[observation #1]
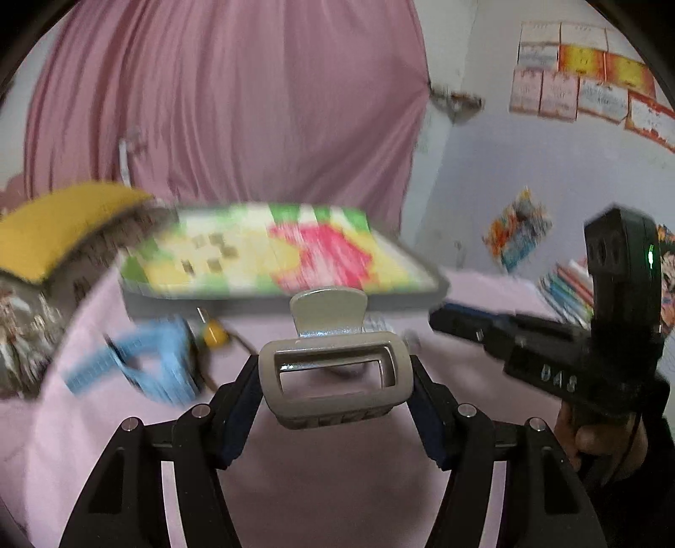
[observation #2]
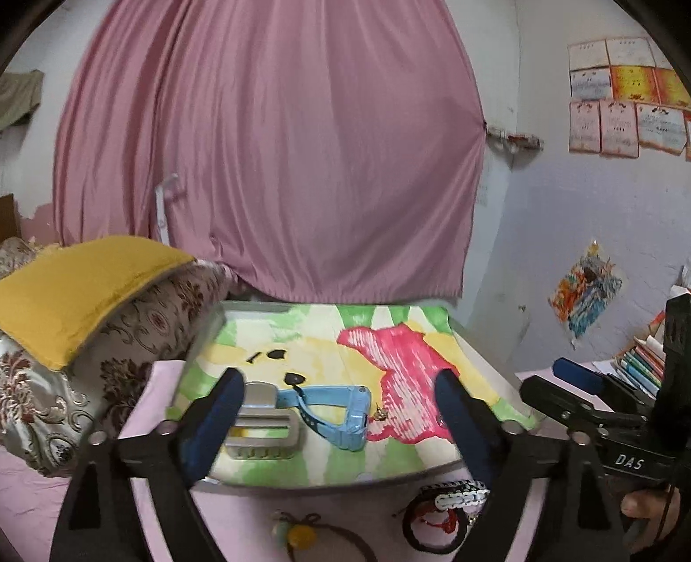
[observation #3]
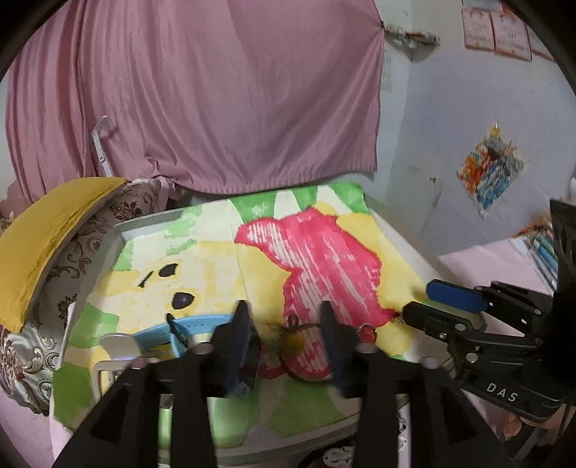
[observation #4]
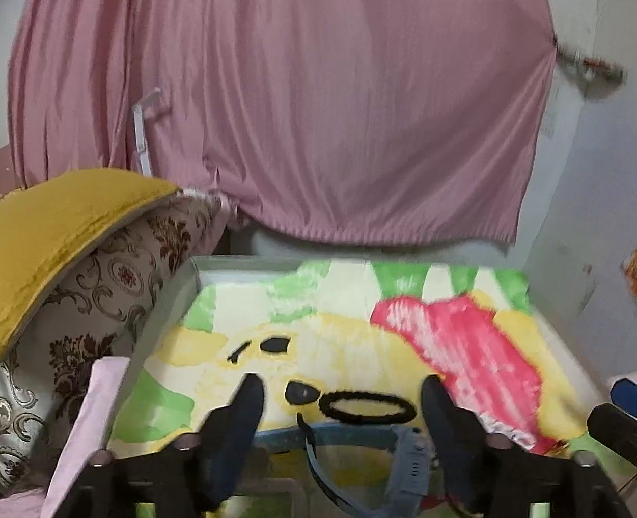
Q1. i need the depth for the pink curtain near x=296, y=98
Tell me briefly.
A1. It's 0.98 metres away.

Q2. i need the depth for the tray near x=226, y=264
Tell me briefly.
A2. 0.26 metres from the camera.

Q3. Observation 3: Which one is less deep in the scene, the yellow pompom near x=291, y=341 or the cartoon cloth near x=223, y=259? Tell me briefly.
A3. The nearer one is the yellow pompom.

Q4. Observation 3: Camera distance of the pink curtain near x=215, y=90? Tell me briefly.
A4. Roughly 0.79 metres.

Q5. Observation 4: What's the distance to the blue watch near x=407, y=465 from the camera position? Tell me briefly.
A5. 0.11 metres.

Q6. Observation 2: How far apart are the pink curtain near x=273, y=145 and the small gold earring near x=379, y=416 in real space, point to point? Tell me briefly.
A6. roughly 1.14 metres

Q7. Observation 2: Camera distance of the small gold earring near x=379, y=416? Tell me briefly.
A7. It's 0.23 metres away.

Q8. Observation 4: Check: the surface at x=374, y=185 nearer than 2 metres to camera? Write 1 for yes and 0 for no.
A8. 1

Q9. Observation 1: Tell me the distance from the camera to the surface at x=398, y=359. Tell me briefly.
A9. 0.10 metres from the camera.

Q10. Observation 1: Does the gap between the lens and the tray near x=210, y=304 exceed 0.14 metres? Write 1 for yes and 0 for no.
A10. 1

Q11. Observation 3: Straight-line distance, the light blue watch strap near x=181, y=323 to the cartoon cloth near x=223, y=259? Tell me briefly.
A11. Around 0.09 metres.

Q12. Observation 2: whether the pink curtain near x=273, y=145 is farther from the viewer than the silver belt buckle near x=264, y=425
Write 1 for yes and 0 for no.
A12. 1

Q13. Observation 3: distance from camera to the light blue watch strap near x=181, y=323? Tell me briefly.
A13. Maybe 0.14 metres.

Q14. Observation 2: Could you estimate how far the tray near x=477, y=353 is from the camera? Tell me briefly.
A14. About 0.33 metres from the camera.

